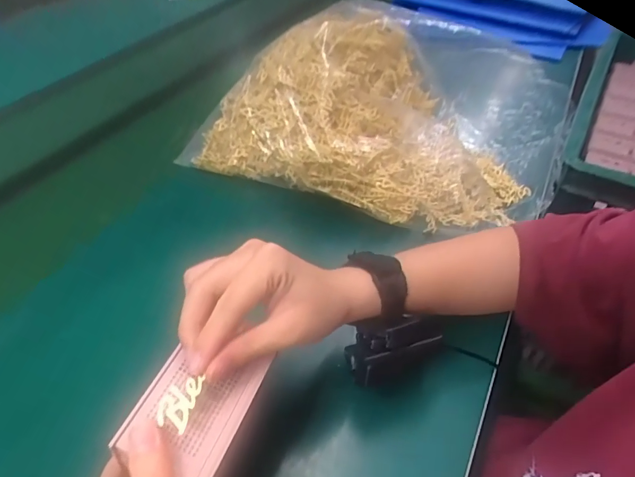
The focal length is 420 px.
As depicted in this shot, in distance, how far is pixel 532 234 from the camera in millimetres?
353

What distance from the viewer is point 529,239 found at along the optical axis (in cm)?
35.3

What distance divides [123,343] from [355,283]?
23.6 centimetres

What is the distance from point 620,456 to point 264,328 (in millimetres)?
219

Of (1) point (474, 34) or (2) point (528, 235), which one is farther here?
(1) point (474, 34)

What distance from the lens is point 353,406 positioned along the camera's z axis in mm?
352

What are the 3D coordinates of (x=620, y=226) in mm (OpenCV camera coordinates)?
(222, -9, 305)

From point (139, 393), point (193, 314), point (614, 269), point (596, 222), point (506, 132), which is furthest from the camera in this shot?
point (506, 132)

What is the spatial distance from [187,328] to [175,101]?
2.055ft

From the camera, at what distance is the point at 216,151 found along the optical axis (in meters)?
0.552

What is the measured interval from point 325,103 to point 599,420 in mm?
379

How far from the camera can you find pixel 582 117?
0.519m

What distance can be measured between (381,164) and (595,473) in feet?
1.099

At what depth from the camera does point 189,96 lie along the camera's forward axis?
772 mm

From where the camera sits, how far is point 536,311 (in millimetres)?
353

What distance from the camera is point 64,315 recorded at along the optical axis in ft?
1.299

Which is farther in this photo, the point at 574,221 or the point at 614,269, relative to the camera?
the point at 574,221

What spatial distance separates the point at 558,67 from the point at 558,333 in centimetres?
66.6

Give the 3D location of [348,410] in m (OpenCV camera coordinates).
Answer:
(0.026, 0.145, 0.350)

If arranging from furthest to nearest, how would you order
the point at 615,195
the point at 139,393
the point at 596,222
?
1. the point at 615,195
2. the point at 139,393
3. the point at 596,222

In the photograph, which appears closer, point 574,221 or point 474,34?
point 574,221

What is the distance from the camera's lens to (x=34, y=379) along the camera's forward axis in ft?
1.160

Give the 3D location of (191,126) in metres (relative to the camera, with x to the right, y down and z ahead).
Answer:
(-0.231, -0.205, 0.770)
